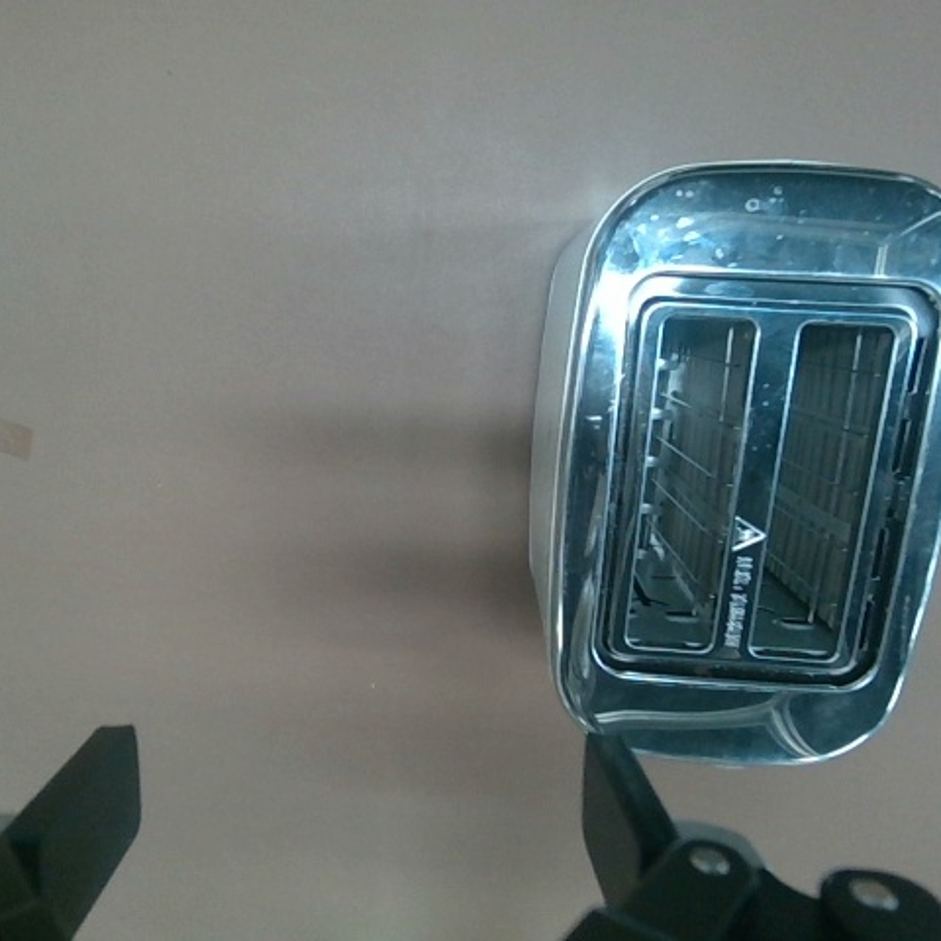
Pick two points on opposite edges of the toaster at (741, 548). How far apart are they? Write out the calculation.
True span ≈ 24.6 cm
Edge pixels: (722, 760), (776, 162)
Span in pixels = sqrt((776 - 722)^2 + (760 - 162)^2) = 600 px
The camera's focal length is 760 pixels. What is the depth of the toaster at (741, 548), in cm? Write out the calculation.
Distance = focal length * true span / span in pixels = 760 * 24.6 / 600 = 31.2 cm
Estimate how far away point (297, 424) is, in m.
0.499
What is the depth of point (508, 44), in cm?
44.2
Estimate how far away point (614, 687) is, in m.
0.325
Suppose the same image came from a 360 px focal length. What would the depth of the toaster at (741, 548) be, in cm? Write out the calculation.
Distance = focal length * true span / span in pixels = 360 * 24.6 / 600 = 14.8 cm
